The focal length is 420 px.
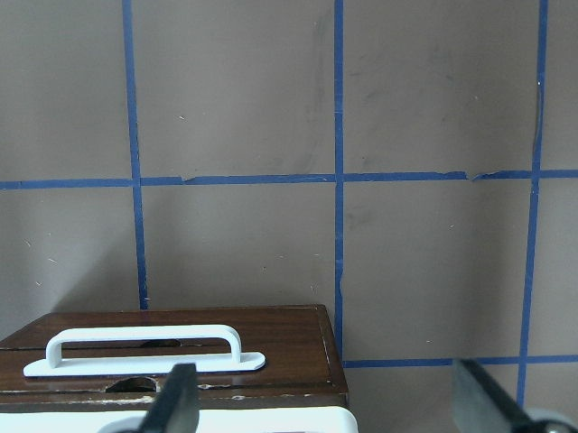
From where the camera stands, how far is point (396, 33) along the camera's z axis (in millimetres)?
483

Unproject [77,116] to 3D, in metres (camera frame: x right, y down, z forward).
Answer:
(-0.256, -0.115, 0.492)

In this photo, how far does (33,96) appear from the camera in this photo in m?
0.488

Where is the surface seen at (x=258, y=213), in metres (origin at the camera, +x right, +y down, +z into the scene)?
(-0.043, -0.001, 0.509)

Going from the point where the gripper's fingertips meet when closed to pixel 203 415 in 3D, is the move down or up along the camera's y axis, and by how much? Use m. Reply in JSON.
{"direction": "down", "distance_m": 0.093}

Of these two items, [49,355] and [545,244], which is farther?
[545,244]

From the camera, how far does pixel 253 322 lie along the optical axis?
46.6cm

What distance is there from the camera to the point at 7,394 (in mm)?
329

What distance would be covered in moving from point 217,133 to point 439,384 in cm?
42.4

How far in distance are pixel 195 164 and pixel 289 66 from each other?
0.160 meters

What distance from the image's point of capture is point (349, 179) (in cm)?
50.4

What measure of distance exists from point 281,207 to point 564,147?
0.348 meters

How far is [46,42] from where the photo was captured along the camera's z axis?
1.576 feet

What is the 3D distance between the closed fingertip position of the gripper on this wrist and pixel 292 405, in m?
0.191

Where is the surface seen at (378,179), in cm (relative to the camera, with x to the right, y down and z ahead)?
(10.2, -4.2, 50.4)

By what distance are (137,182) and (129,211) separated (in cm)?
3.7

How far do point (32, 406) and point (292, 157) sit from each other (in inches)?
13.60

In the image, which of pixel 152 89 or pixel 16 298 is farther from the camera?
pixel 16 298

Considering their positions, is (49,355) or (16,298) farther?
(16,298)

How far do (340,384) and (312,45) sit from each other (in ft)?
1.197

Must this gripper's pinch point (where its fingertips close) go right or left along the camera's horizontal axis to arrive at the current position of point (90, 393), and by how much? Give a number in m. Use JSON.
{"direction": "left", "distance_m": 0.171}

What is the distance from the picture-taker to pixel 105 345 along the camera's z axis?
0.410m

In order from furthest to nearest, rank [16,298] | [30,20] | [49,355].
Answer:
[16,298]
[30,20]
[49,355]

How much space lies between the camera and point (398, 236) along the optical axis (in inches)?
20.22

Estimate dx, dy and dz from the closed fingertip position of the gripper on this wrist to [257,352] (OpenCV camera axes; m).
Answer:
(-0.045, 0.071, 0.234)

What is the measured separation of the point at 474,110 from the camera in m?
0.495

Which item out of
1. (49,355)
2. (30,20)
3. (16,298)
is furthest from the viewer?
(16,298)
